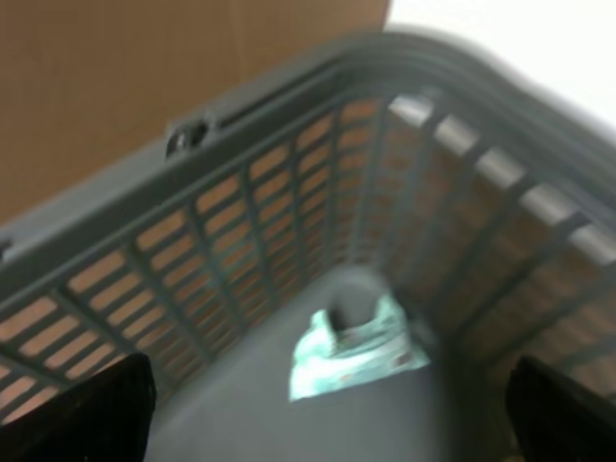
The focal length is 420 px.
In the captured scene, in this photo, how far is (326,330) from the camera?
0.361 m

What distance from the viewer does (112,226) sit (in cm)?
19.8

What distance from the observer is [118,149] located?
1.338 ft

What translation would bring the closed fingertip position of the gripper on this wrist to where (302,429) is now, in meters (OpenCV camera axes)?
(-0.009, 0.138, 0.266)

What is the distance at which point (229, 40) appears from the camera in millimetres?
407

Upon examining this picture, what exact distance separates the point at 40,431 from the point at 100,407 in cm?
1.5

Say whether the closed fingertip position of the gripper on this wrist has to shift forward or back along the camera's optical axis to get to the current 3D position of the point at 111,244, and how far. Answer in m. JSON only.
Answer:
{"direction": "forward", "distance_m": 0.109}

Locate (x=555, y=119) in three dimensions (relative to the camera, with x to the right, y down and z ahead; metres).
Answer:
(0.133, -0.060, 0.216)

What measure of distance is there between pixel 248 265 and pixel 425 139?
0.493 feet

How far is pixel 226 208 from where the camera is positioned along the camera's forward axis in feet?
0.803

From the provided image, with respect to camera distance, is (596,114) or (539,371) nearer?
(539,371)

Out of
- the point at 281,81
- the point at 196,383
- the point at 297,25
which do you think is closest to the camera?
the point at 281,81

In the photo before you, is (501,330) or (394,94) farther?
(501,330)

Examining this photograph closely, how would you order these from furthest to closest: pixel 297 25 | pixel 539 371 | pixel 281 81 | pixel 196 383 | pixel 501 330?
pixel 297 25, pixel 196 383, pixel 501 330, pixel 281 81, pixel 539 371

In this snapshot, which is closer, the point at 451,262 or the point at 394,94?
the point at 394,94

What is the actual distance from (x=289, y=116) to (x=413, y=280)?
22.1 cm

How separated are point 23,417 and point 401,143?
25.3cm

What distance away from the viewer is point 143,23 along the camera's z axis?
0.341 meters

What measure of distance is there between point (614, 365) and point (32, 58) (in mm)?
446

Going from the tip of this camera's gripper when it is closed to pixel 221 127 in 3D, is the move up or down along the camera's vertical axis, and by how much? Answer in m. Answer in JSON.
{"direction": "up", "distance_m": 0.084}

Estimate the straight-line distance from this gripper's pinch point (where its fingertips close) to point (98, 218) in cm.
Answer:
14.0

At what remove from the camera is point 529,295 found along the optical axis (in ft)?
0.940

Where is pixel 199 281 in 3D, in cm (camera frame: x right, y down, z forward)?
(-7.1, 3.3, 27.7)

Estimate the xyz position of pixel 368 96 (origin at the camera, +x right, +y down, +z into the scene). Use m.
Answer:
(0.038, -0.083, 0.257)

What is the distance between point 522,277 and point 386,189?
0.116m

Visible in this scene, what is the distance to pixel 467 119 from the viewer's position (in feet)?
0.798

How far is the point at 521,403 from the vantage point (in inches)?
3.44
